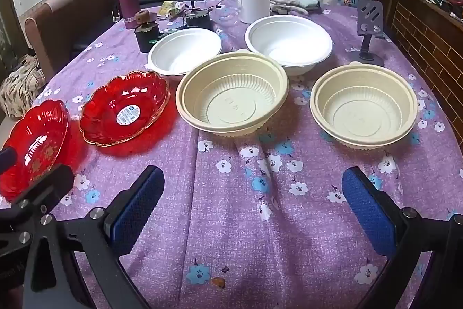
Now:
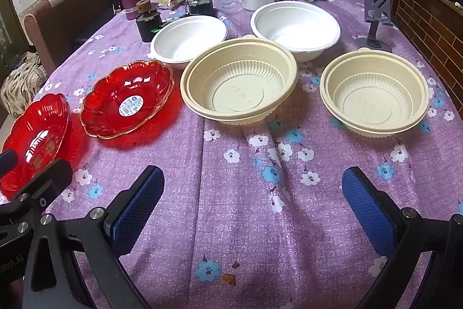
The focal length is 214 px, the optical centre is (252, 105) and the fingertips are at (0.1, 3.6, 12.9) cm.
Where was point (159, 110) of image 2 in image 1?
[155, 120]
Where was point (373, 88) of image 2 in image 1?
[363, 101]
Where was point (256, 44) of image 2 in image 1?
[250, 58]
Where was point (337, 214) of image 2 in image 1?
[323, 223]
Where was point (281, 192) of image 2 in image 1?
[270, 201]
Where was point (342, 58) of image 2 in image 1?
[333, 72]
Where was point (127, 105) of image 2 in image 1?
[124, 114]
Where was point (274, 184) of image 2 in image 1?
[262, 193]
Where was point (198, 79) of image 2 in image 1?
[193, 91]
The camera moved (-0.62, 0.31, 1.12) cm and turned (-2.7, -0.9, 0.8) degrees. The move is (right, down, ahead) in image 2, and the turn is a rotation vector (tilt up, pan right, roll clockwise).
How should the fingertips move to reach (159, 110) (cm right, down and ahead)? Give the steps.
In image 1: (155, 120)
Lens distortion: small
Without the rotation = (155, 120) rotated by (2.7, 0.9, -0.8) degrees = (159, 111)
Disparity in y = 111 − 110 = 1 px, too small to triangulate
Depth ≈ 25.3 cm
Right of the camera ≈ -11.8 cm
Down from the camera ≈ 0.6 cm
From the fingertips = (right, down, depth) − fingertips = (-11.8, 0.6, 25.3) − (0.1, 3.6, 12.9) = (-11.9, -3.0, 12.4) cm
Would closing now pinch that exact spot? no
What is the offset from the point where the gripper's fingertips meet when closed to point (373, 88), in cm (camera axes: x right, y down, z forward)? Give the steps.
In image 1: (363, 101)
Lens distortion: too large to triangulate
Depth ≈ 29.1 cm
Right of the camera ≈ 18.6 cm
Down from the camera ≈ -2.6 cm
From the fingertips = (right, down, depth) − fingertips = (18.6, -2.6, 29.1) − (0.1, 3.6, 12.9) = (18.5, -6.2, 16.2) cm
Would closing now pinch that exact spot? no
